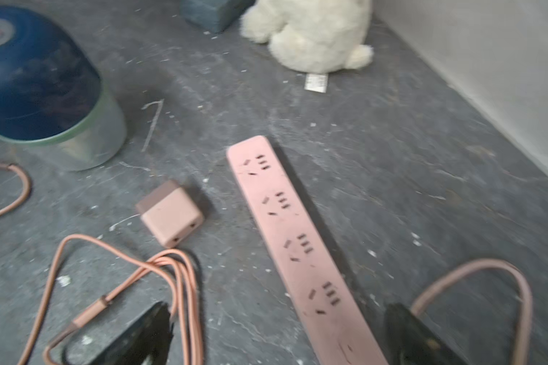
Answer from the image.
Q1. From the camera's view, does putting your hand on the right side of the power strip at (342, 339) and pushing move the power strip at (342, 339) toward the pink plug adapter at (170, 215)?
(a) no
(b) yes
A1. b

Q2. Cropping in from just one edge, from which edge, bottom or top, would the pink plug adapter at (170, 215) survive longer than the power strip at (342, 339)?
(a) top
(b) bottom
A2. b

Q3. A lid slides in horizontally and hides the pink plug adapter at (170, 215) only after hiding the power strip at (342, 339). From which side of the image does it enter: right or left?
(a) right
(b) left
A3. a

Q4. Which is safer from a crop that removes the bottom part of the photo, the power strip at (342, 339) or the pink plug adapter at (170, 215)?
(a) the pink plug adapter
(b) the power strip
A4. a

